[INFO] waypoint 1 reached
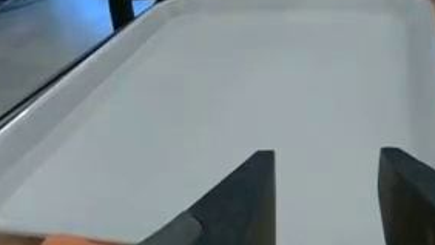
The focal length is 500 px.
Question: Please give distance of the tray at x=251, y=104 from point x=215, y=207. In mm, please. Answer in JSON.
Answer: {"estimate_mm": 372}

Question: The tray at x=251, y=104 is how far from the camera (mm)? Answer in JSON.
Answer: {"estimate_mm": 448}

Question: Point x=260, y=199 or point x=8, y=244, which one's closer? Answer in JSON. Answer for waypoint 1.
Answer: {"estimate": "point x=260, y=199"}

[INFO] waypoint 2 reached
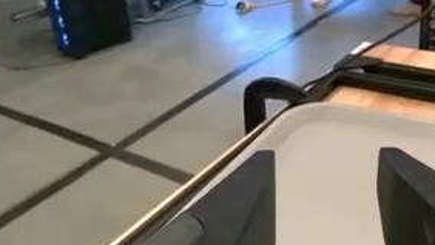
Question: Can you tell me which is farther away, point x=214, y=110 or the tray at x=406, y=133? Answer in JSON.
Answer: {"estimate": "point x=214, y=110"}

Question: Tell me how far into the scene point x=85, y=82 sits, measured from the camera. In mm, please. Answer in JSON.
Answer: {"estimate_mm": 3159}

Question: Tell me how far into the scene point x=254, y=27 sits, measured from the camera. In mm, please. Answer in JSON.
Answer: {"estimate_mm": 3778}

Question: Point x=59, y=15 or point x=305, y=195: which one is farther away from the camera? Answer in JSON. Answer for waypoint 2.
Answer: {"estimate": "point x=59, y=15"}

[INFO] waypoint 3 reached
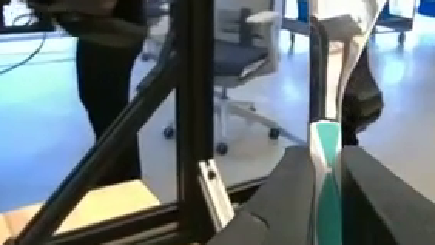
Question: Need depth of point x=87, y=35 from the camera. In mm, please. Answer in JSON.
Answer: {"estimate_mm": 205}

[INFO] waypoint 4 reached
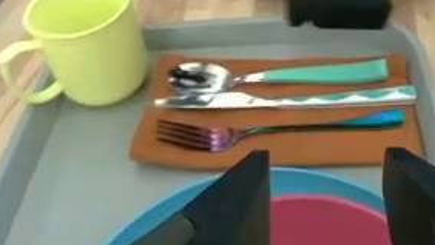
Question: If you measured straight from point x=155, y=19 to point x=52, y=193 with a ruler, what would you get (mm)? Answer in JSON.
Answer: {"estimate_mm": 226}

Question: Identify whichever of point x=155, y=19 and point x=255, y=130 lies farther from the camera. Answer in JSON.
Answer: {"estimate": "point x=155, y=19"}

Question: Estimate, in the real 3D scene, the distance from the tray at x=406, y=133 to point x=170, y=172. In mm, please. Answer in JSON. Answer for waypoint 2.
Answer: {"estimate_mm": 1630}

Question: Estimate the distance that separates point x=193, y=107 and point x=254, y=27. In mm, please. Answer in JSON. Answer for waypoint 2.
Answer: {"estimate_mm": 1324}

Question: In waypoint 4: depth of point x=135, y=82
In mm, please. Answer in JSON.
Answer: {"estimate_mm": 465}

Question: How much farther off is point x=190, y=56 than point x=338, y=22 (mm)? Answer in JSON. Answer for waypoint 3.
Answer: {"estimate_mm": 429}

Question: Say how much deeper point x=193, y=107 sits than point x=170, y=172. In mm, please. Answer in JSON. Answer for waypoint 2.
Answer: {"estimate_mm": 514}

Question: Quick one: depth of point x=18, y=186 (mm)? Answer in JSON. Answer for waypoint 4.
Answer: {"estimate_mm": 418}

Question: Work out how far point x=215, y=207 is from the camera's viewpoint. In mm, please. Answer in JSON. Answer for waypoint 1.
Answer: {"estimate_mm": 78}

